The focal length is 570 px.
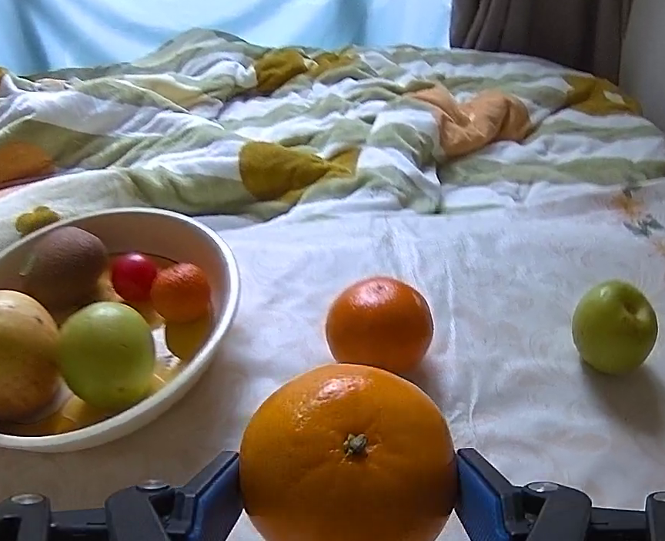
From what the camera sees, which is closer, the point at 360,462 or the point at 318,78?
the point at 360,462

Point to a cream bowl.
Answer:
(211, 334)

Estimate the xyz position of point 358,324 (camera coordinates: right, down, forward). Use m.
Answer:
(0.013, 0.026, 0.283)

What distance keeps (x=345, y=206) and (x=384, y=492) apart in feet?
1.714

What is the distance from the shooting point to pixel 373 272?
1.195 feet

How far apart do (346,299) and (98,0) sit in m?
1.410

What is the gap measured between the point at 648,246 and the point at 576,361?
0.147 meters

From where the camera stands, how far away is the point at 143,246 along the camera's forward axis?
1.228 ft

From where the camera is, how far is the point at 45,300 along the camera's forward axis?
32.1cm

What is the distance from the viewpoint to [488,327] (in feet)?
1.062

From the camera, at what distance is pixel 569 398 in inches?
11.11

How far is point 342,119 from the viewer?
0.922 metres

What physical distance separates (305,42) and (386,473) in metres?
1.497

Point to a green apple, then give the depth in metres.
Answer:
[615, 326], 0.272 metres

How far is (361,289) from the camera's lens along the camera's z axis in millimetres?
294

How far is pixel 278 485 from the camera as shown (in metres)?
0.117

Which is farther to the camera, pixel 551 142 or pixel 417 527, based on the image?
pixel 551 142

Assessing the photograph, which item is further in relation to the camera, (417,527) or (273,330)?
(273,330)

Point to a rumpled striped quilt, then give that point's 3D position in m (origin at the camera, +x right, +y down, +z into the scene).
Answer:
(195, 133), at (-0.207, -0.210, 0.840)

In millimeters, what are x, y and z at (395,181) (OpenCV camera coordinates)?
(75, -106, 676)
